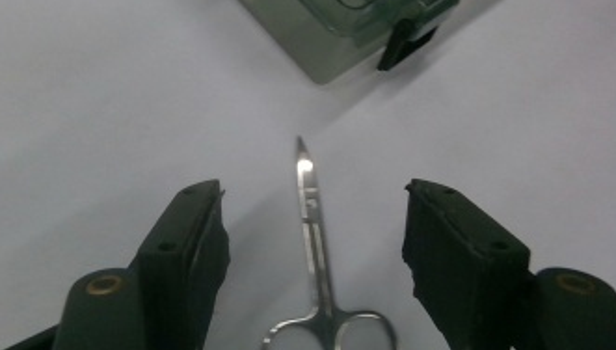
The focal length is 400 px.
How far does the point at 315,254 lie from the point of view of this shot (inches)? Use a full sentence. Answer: The estimated depth of the point at 315,254 from the camera is 5.1 inches.
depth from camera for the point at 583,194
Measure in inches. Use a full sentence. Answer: The point at 583,194 appears at a camera distance of 6.3 inches.
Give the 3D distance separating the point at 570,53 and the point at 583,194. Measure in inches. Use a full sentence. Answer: The straight-line distance between the point at 570,53 and the point at 583,194 is 2.6 inches.
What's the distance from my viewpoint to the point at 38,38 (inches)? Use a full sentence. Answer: Along the camera's viewing axis, the point at 38,38 is 5.3 inches out.
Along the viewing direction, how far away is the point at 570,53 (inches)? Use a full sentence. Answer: From the lens, the point at 570,53 is about 7.3 inches away.
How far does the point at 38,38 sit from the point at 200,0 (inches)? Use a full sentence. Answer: The vector from the point at 200,0 to the point at 38,38 has a length of 2.4 inches.
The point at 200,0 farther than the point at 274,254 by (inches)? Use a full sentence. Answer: The difference in camera distance, the point at 200,0 minus the point at 274,254, is 1.1 inches.
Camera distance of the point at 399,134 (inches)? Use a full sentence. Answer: The estimated depth of the point at 399,134 from the camera is 5.9 inches.
